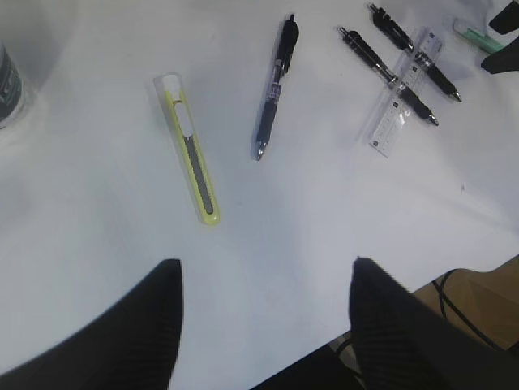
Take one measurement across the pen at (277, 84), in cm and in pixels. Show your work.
Real span ≈ 14.3 cm
Edge pixels: (258, 160), (294, 18)
Span in pixels = √((294 - 258)² + (160 - 18)²) = 146 px
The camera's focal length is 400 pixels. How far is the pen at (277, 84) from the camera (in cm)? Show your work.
Distance = focal length · real span / span in pixels = 400 · 14.3 / 146 = 39.2 cm
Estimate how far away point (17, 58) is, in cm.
29.9
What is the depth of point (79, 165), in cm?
30.5
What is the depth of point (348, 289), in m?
0.38
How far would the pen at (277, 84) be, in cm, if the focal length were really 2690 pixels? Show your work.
Distance = focal length · real span / span in pixels = 2690 · 14.3 / 146 = 263.5 cm
